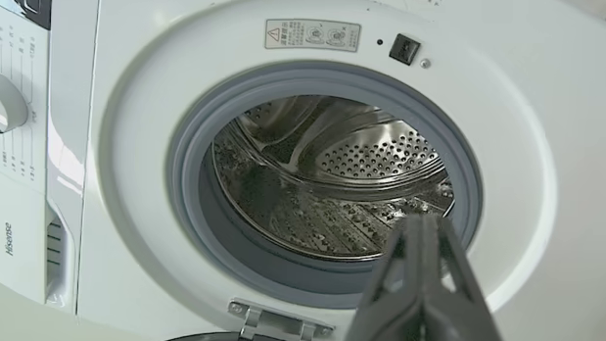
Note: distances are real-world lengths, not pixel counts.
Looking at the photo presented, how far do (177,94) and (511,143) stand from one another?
323 millimetres

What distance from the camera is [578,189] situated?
449mm

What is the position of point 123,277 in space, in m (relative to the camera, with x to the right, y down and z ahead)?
(-0.213, 0.132, 0.640)

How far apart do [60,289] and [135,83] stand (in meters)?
0.34

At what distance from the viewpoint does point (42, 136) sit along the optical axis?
53.9cm

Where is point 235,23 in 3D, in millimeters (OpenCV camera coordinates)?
(-55, -124, 442)

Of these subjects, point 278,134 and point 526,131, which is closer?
point 526,131

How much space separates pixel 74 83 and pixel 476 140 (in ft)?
1.23

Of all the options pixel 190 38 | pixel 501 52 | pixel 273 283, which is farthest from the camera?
pixel 273 283

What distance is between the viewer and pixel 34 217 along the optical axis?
0.61 meters

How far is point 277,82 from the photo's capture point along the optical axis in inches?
18.45

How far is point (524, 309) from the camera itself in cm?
55.9

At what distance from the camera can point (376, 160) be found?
2.944ft

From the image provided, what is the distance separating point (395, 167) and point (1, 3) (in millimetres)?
601

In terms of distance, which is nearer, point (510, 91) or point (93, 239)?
point (510, 91)

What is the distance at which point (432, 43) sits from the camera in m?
0.42

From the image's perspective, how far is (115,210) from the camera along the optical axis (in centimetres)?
58.4

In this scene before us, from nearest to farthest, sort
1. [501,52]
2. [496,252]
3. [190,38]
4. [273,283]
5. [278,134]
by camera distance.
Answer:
1. [501,52]
2. [190,38]
3. [496,252]
4. [273,283]
5. [278,134]

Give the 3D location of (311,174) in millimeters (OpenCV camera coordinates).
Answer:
(17, 9, 946)

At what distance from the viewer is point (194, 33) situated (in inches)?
17.83

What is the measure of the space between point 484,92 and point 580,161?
11.9 cm

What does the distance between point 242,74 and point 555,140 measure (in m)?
0.30

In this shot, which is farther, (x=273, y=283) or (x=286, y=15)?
(x=273, y=283)
